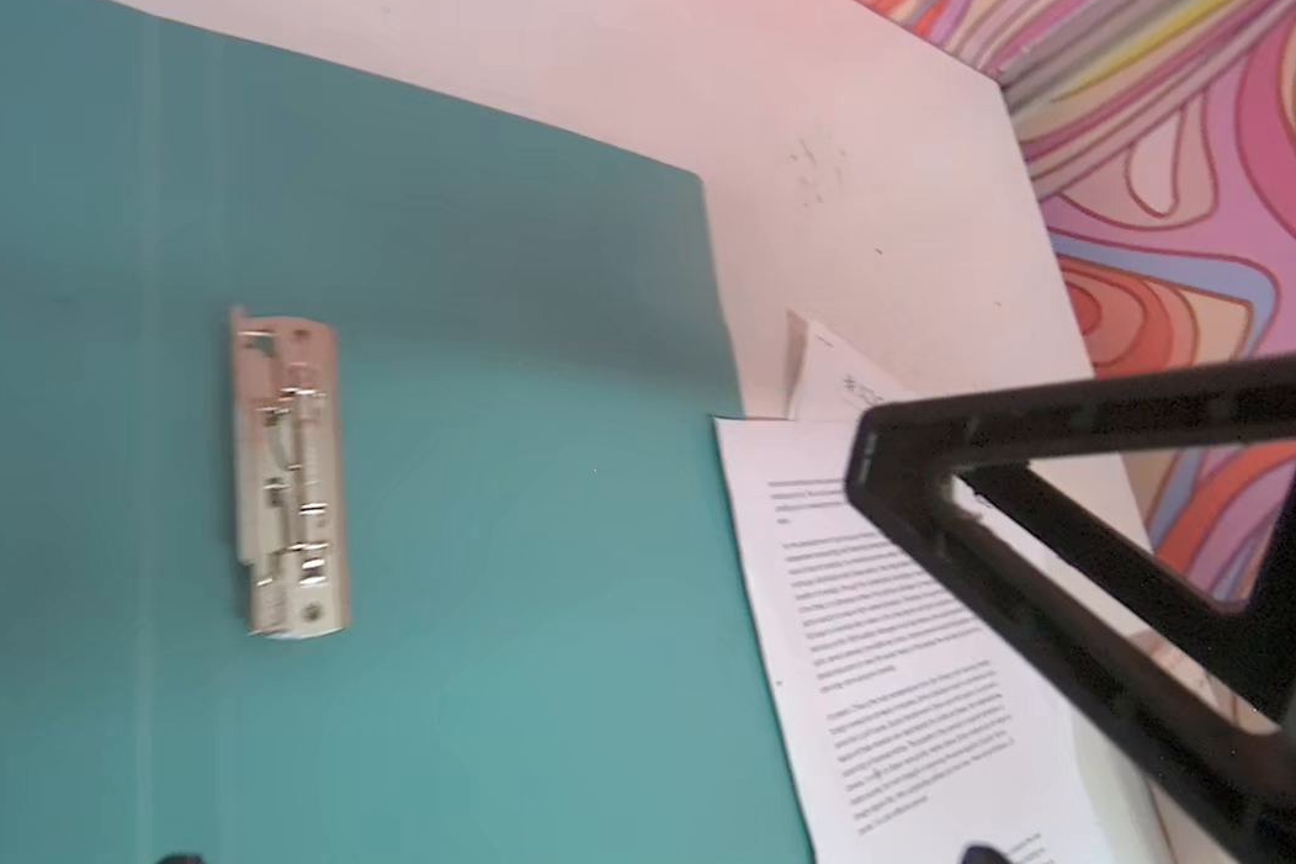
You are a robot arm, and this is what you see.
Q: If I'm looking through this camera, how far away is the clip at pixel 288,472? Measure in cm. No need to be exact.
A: About 26 centimetres
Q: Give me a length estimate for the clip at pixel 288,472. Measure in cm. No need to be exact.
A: About 10 centimetres
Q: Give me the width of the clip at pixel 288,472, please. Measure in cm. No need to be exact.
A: About 3 centimetres
